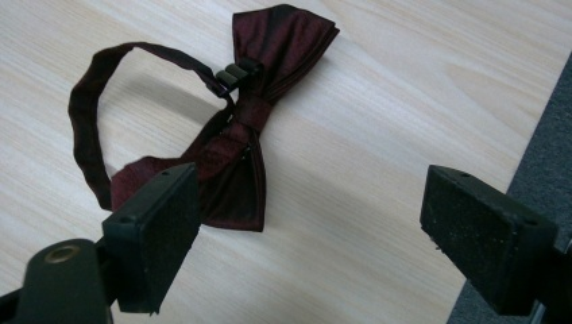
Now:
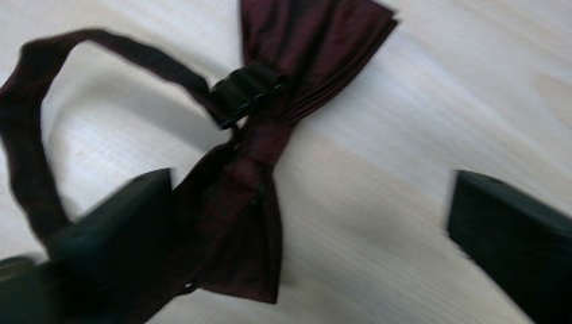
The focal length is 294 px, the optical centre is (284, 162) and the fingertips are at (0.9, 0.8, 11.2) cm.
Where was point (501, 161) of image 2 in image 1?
[428, 126]
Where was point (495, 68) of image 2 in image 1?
[417, 61]
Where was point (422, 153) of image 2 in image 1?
[369, 123]
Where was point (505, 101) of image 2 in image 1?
[426, 84]
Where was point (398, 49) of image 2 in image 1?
[346, 51]
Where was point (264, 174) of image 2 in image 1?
[251, 135]
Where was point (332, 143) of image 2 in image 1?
[301, 118]
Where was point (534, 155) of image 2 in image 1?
[453, 121]
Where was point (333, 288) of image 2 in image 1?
[308, 227]
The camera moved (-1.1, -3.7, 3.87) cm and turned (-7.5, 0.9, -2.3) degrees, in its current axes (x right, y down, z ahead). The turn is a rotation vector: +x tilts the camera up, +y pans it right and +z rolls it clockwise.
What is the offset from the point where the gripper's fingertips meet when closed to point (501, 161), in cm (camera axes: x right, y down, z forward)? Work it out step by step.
Same point in image 1: (428, 126)
Lens distortion: small
Corrected for the turn = (428, 126) rotated by (7.5, -0.9, 2.3) degrees = (428, 92)
Disparity in x = 428 - 501 = -73 px
Pixels from centre = 428 - 284 = 144 px
Depth = (focal length × move right - pixels from centre × move ahead) / disparity = (294 × (-1.1) - 144 × 3.87) / (-73) = (-323.4 - 557.28) / (-73) = -880.68 / (-73) = 12.1 cm
Right of the camera = (x - centre x) × depth / focal length = (501 - 284) × 12.1 / 294 = 8.9 cm
Down from the camera = (y - centre y) × depth / focal length = (161 - 162) × 12.1 / 294 = 0.0 cm
Offset = (right, down, depth) - fingertips = (8.9, 0.0, 12.1) - (0.9, 0.8, 11.2) = (8.0, -0.8, 0.9) cm
Would closing now pinch that exact spot? no
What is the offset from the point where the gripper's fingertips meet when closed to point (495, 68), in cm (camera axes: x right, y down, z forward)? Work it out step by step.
Same point in image 1: (417, 61)
Lens distortion: small
Corrected for the turn = (417, 61) rotated by (7.5, -0.9, 2.3) degrees = (423, 22)
Disparity in x = 423 - 495 = -72 px
Pixels from centre = 423 - 284 = 139 px
Depth = (focal length × move right - pixels from centre × move ahead) / disparity = (294 × (-1.1) - 139 × 3.87) / (-72) = (-323.4 - 537.93) / (-72) = -861.33 / (-72) = 12.0 cm
Right of the camera = (x - centre x) × depth / focal length = (495 - 284) × 12.0 / 294 = 8.6 cm
Down from the camera = (y - centre y) × depth / focal length = (68 - 162) × 12.0 / 294 = -3.8 cm
Offset = (right, down, depth) - fingertips = (8.6, -3.8, 12.0) - (0.9, 0.8, 11.2) = (7.7, -4.6, 0.8) cm
Would closing now pinch that exact spot? no
